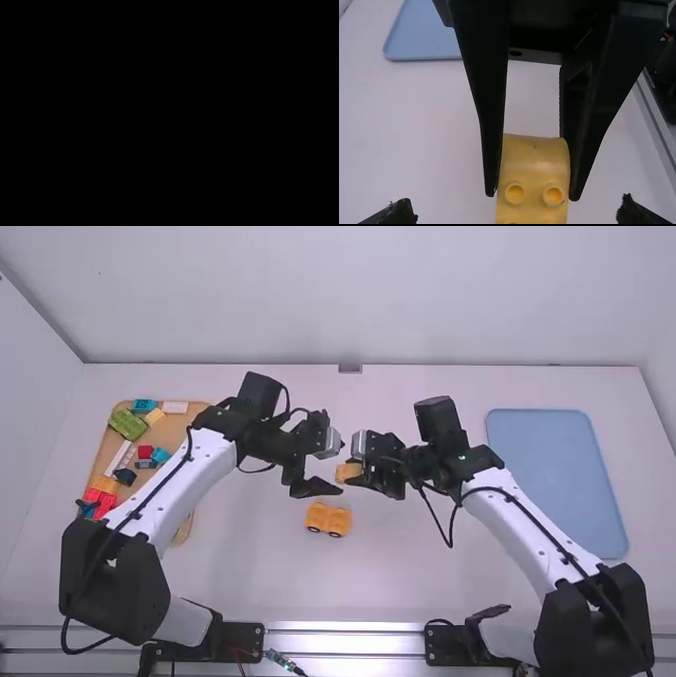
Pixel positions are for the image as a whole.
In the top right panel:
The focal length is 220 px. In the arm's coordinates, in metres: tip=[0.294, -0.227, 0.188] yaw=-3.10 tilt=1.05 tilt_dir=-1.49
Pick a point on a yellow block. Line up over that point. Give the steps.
Yellow block: pixel (534, 187)
Spot straight below the gripper: (514, 212)
Error right in the image ≈ 0.008 m
Error up in the image ≈ 0.009 m
Image right, in the arm's axes = (cos(yaw), sin(yaw)) = (cos(-3.10), sin(-3.10)) = (-0.999, -0.042)
Image up, in the arm's axes = (-sin(yaw), cos(yaw)) = (0.042, -0.999)
Move = error right × image right + error up × image up = 0.008 × (-0.999, -0.042) + 0.009 × (0.042, -0.999) = (-0.008, -0.009) m
Goal = tip + move = (0.294, -0.227) + (-0.008, -0.009) = (0.286, -0.236) m
Length of the move = √((-0.008)² + (-0.009)²) = 0.012 m
Lined up before the move (within 0.02 m)? 0.012 < 0.02, so yes
